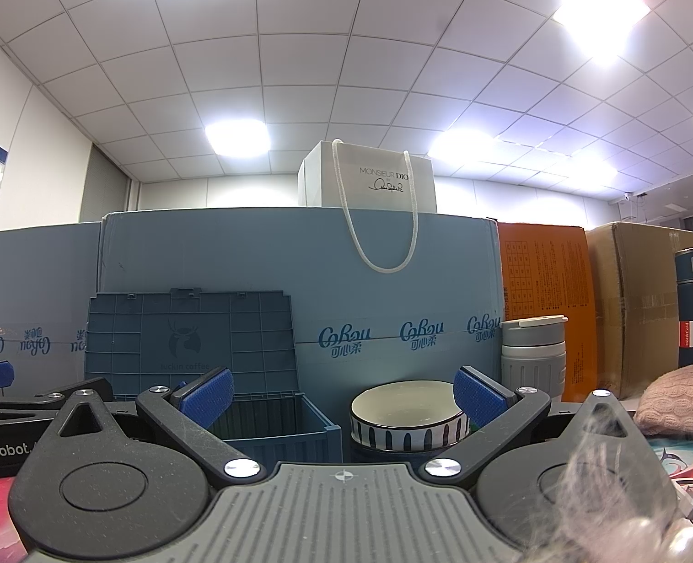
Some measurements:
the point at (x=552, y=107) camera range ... 8.0ft.
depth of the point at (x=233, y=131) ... 9.5ft.
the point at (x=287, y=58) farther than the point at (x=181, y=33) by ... 1.5ft.
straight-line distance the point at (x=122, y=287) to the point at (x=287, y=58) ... 7.6ft.
